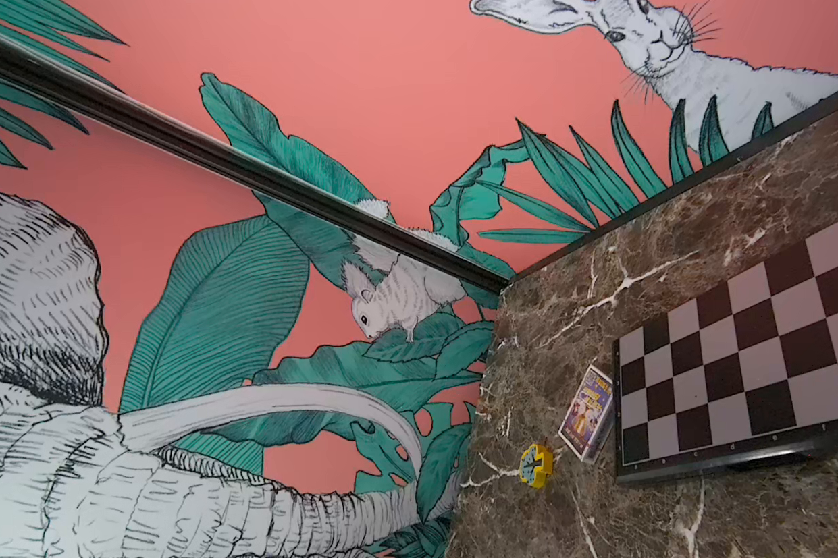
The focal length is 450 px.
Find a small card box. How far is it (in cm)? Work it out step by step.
Position in the image: (589, 418)
Endpoints: (574, 453), (607, 376)
Span in the image = √((607 − 574)² + (453 − 376)²) = 84 px
True span ≈ 8.9 cm
Distance = focal length × true span ÷ span in the image = 450 × 8.9 ÷ 84 = 47.7 cm
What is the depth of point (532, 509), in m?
0.579
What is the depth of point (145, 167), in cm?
70.0
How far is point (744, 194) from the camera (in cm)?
43.5
